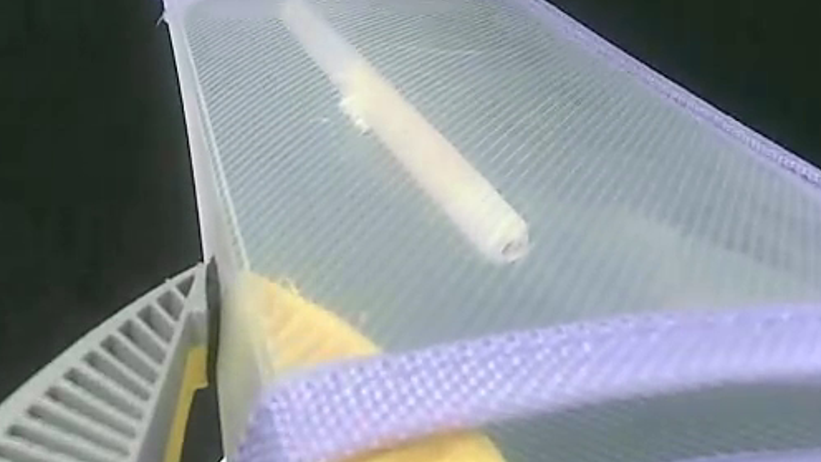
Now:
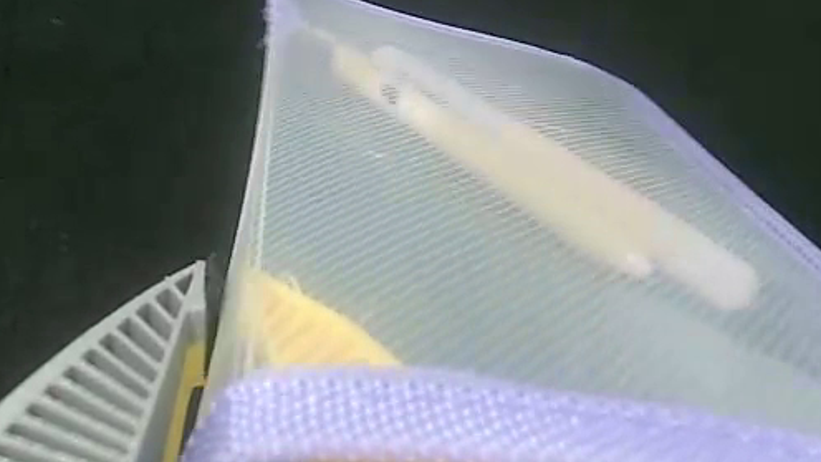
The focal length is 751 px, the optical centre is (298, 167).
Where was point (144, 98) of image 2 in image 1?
[38, 69]
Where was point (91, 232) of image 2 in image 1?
[2, 210]
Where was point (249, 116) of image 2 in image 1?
[147, 74]
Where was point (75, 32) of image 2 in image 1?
out of view
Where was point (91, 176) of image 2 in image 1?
out of view
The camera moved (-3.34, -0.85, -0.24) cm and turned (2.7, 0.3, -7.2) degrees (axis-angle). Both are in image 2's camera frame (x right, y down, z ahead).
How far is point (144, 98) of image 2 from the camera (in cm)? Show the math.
Match in image 1: (38, 69)
Lens distortion: small
Without the rotation = (38, 69) rotated by (-2.7, -0.3, 7.2) degrees = (47, 73)
Disparity in x = 47 - 144 = -97 px
Pixels from centre = 47 - 298 = -251 px
Depth = (focal length * move right - pixels from centre * move ahead) / disparity = (751 * (-3.34) - (-251) * (-0.24)) / (-97) = (-2508.34 - 60.24) / (-97) = -2568.58 / (-97) = 26.5 cm
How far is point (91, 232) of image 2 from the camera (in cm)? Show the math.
Match in image 1: (2, 210)
Lens distortion: small
Without the rotation = (2, 210) rotated by (-2.7, -0.3, 7.2) degrees = (-9, 208)
Disparity in x = -9 - 91 = -100 px
Pixels from centre = -9 - 298 = -307 px
Depth = (focal length * move right - pixels from centre * move ahead) / disparity = (751 * (-3.34) - (-307) * (-0.24)) / (-100) = (-2508.34 - 73.68) / (-100) = -2582.02 / (-100) = 25.8 cm
